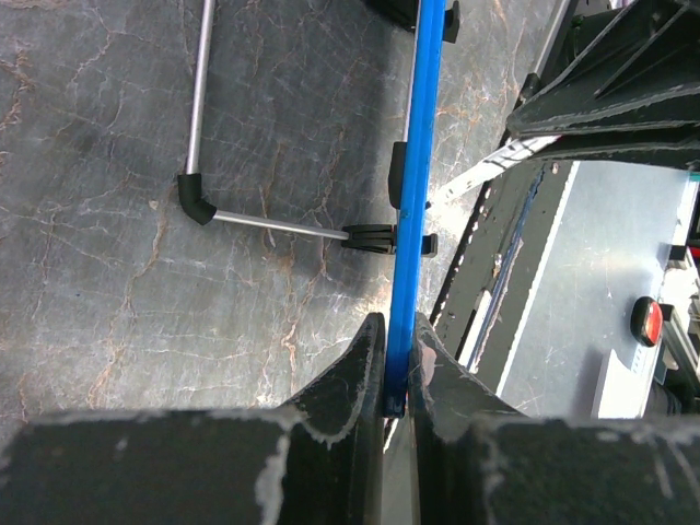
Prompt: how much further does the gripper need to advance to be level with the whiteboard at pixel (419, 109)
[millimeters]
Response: 16

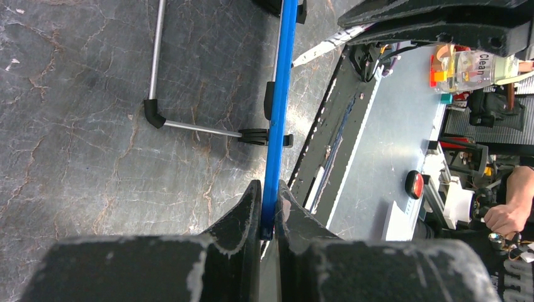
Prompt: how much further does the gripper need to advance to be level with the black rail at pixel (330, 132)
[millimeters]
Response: 216

